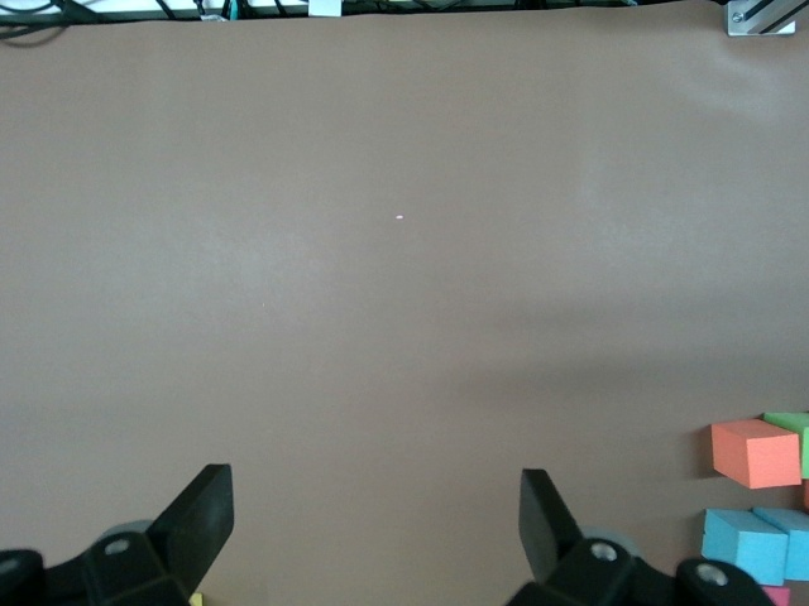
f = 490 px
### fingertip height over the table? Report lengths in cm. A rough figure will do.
about 44 cm

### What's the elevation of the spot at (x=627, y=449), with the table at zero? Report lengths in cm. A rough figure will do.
about 0 cm

